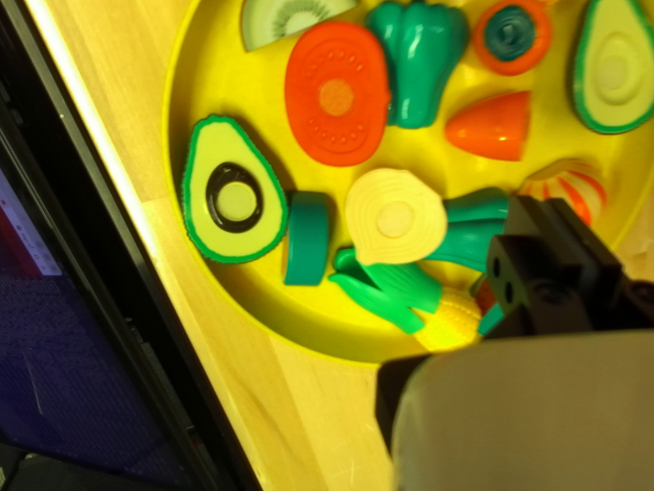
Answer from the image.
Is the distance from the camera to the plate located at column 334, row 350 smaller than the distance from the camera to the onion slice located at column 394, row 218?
No.
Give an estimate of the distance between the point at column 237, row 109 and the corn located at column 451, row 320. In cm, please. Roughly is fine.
About 16 cm, straight-line.
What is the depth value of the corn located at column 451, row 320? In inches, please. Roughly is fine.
4 in from the camera.
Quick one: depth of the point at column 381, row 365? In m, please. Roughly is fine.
It's roughly 0.10 m from the lens.
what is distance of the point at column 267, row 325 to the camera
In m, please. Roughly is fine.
It's 0.26 m away.
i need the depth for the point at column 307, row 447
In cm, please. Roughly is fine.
It's about 9 cm away.
